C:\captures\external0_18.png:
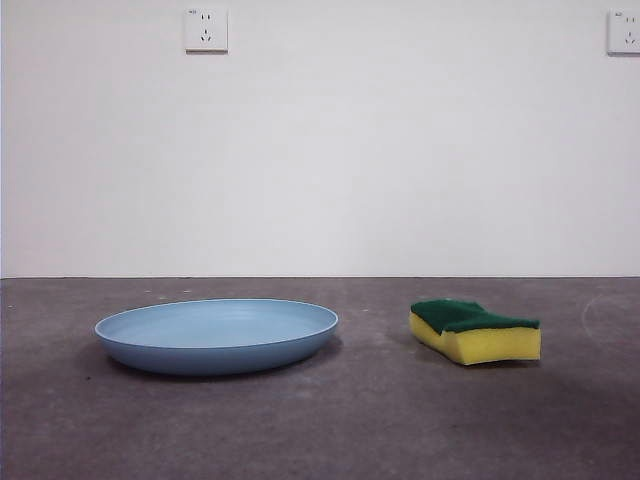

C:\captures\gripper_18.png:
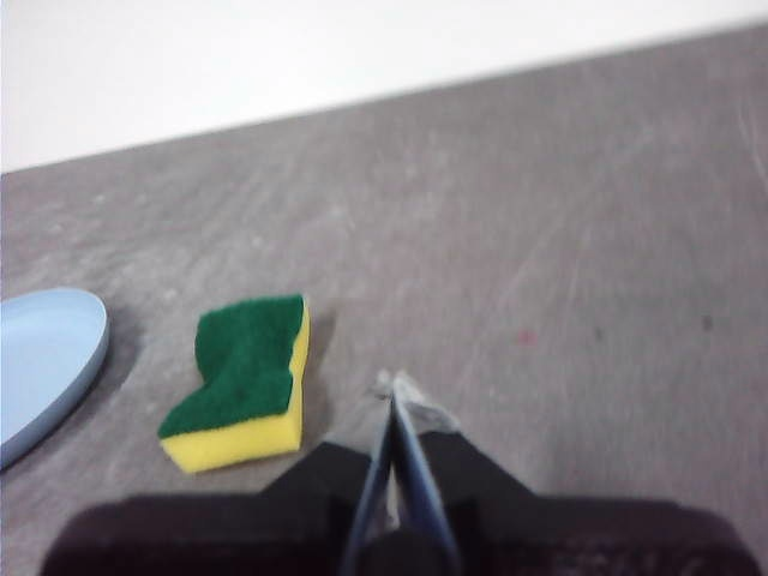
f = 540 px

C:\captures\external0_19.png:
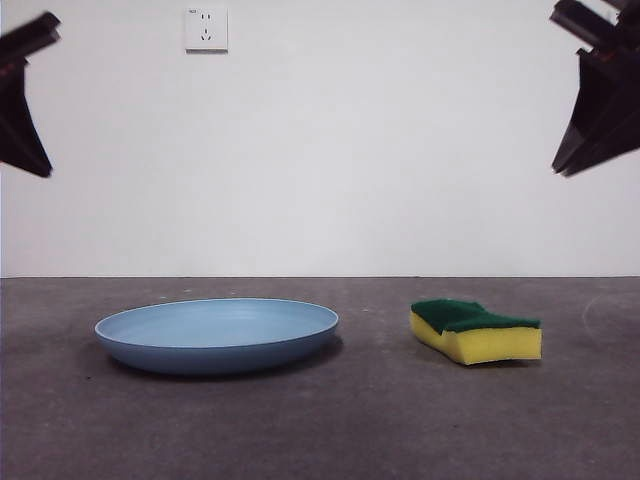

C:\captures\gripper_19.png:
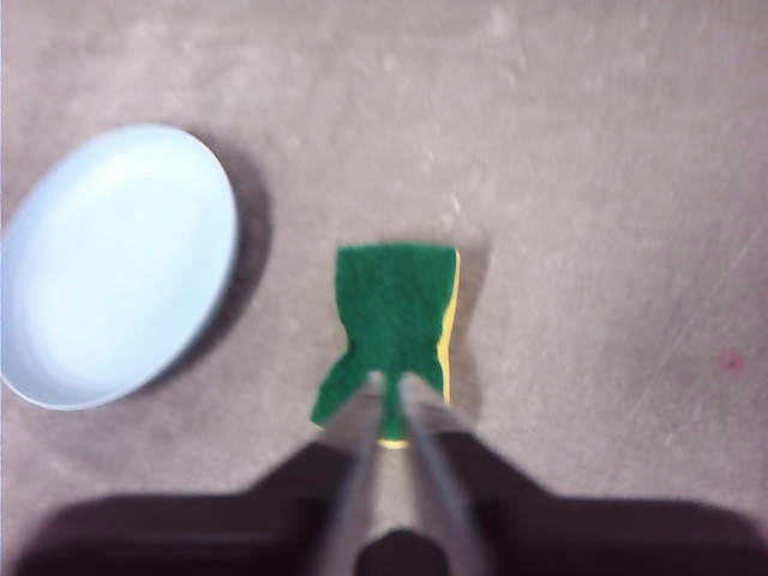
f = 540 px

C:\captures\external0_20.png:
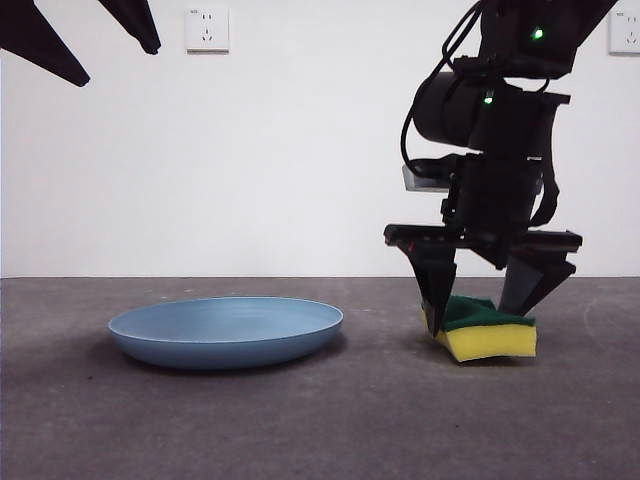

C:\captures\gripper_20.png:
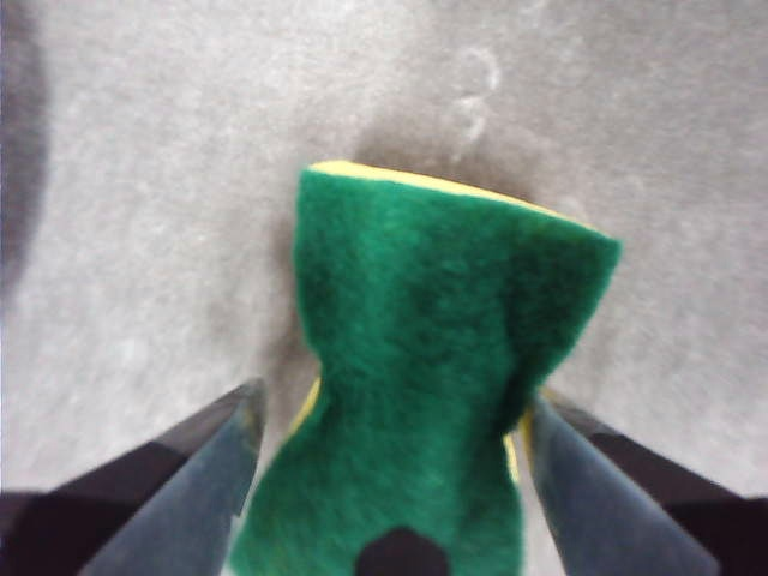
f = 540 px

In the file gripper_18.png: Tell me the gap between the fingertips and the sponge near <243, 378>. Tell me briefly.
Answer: About 16.8 cm.
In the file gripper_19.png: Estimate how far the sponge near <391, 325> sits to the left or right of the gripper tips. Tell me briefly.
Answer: Best guess: 0.1 cm to the left.
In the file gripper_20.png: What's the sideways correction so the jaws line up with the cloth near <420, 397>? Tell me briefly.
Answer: About 0.6 cm to the right, I think.
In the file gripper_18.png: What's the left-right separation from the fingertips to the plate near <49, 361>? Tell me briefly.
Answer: 24.7 cm to the left, more or less.
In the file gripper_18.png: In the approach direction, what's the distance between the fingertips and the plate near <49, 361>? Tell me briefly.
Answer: Roughly 22.9 cm.
